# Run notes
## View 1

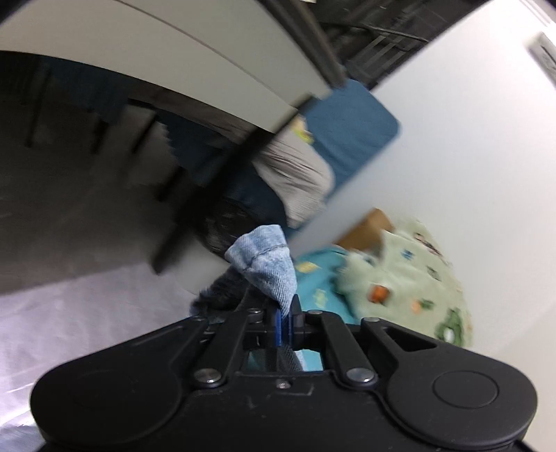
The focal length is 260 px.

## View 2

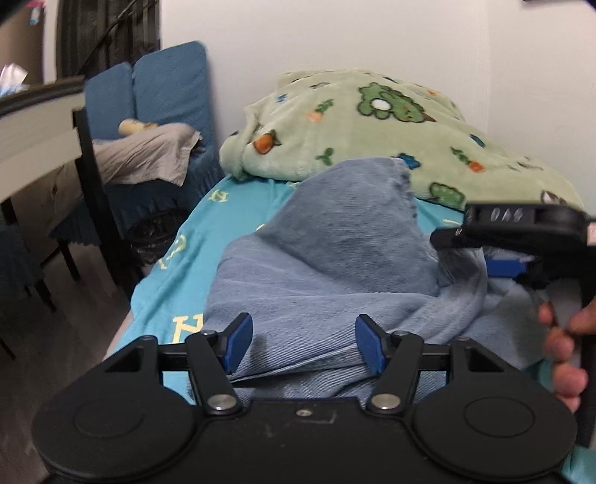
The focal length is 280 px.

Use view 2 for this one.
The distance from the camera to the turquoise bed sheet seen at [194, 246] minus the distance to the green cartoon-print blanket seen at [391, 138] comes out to -15cm.
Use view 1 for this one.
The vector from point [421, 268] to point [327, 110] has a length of 72cm.
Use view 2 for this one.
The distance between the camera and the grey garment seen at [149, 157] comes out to 67cm.
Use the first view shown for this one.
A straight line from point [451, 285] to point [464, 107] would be 79cm long.
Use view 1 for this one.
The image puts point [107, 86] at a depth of 57cm.
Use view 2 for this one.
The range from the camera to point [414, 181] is 47cm.
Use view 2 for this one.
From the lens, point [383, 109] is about 55cm away.
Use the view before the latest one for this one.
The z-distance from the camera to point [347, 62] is 108cm.
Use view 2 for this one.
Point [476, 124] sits 98cm from the camera.
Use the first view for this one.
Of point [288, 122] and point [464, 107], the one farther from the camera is point [464, 107].
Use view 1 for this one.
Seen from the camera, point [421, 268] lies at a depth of 70cm.
